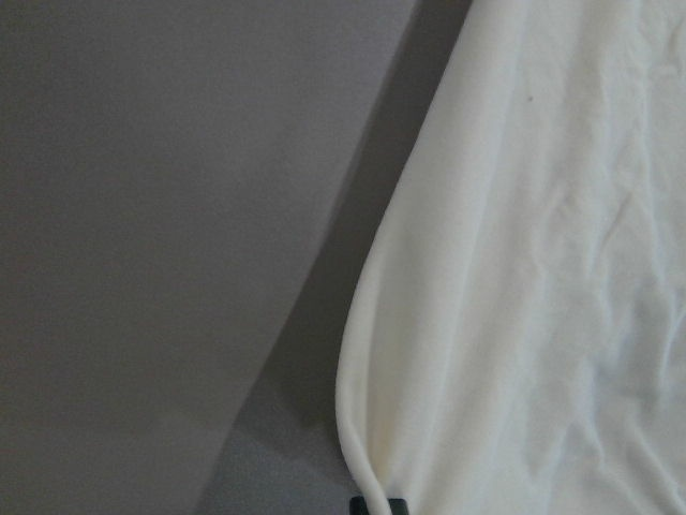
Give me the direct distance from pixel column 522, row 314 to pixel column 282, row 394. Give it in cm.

I'd say 9.8 centimetres.

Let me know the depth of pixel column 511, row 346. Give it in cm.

Around 19.6 centimetres.

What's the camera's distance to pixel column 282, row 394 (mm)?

168 millimetres from the camera.

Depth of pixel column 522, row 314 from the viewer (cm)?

Roughly 19.6 centimetres.

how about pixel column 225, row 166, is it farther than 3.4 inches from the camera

yes

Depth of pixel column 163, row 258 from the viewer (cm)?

Maybe 14.7 centimetres.

